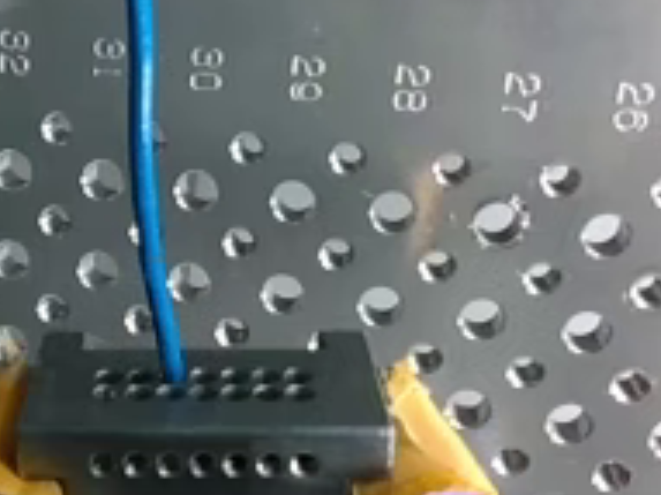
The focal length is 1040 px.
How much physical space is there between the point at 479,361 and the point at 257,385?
106mm

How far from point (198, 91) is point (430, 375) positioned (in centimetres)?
7.5

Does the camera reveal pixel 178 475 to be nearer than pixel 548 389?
Yes

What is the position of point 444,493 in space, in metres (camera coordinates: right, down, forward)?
(0.012, 0.027, 0.116)

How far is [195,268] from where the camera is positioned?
0.217 metres

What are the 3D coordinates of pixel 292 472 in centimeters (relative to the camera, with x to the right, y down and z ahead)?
(-0.4, 2.5, 11.4)

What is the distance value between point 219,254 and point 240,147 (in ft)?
0.076

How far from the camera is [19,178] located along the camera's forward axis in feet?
0.703

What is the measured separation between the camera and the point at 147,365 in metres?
0.121

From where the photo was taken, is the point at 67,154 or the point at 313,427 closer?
the point at 313,427

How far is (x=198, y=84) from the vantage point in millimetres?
206

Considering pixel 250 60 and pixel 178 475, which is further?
pixel 250 60

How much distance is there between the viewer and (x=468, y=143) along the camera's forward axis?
0.206 meters

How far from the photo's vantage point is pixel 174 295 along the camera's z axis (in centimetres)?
21.9

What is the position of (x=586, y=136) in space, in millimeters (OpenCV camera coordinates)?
(47, -21, 205)

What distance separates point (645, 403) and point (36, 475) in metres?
0.143

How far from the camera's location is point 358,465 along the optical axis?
0.115 m

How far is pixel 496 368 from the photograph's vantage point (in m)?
0.219

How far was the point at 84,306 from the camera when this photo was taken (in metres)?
0.221

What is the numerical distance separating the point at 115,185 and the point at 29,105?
0.079ft

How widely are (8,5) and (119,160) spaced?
0.038m
